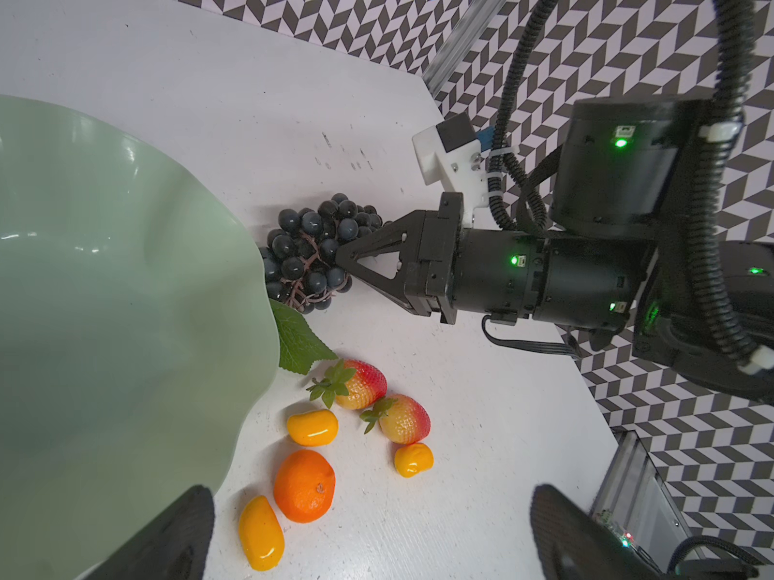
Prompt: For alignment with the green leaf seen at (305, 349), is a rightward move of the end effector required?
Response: No

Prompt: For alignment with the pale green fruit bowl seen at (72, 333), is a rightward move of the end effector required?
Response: No

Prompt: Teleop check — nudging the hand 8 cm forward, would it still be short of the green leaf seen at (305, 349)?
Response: Yes

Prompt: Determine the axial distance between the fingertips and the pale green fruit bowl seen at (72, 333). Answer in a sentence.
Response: For the fingertips to be even with the pale green fruit bowl seen at (72, 333), the arm must advance 9.7 cm.

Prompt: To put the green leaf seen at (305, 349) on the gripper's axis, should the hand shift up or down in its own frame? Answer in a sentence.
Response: In the end effector's frame, pointing straight at the green leaf seen at (305, 349) requires the gripper to move down.

